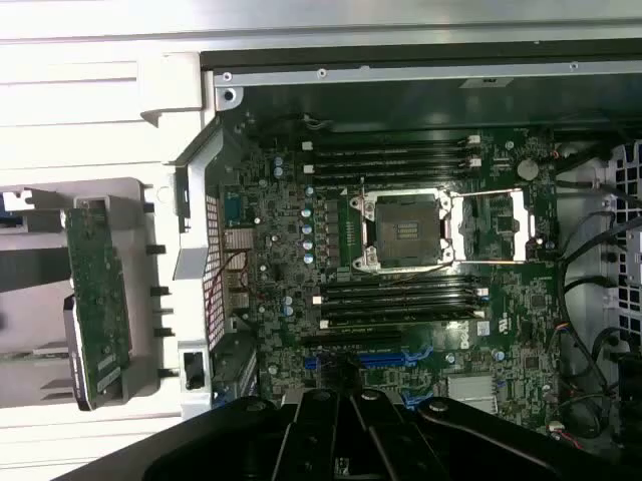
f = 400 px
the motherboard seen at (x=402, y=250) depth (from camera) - 35.9cm
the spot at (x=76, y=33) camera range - 36.7cm
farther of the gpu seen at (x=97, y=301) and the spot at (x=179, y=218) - The gpu seen at (x=97, y=301)
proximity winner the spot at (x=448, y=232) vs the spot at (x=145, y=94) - The spot at (x=145, y=94)
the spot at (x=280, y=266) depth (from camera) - 35.7cm
